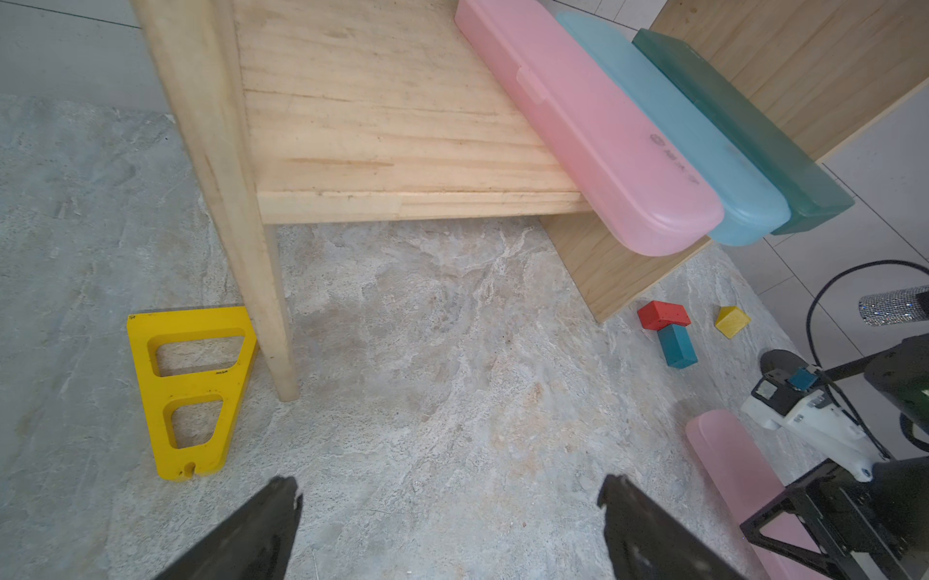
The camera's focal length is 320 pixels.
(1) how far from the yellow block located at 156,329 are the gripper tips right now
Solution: 0.291 m.
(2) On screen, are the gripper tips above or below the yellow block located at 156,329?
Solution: Below.
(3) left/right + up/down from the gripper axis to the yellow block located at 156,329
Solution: Left: 0.236 m, down: 0.045 m.
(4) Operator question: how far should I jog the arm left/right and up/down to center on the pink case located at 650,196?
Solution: Right: 0.095 m, up: 0.061 m.
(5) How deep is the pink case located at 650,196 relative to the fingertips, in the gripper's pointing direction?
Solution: 0.099 m.
